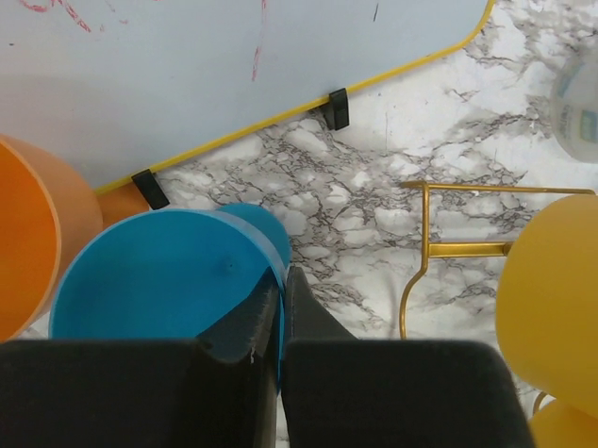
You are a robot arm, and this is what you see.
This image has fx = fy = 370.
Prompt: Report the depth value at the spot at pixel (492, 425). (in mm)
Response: 29 mm

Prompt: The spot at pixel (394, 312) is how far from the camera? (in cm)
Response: 32.8 cm

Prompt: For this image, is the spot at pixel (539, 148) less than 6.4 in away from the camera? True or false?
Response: false

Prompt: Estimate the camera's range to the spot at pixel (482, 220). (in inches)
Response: 13.4 in

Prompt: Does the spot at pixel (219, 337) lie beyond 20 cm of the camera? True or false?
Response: false

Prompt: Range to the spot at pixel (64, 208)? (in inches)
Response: 5.2 in

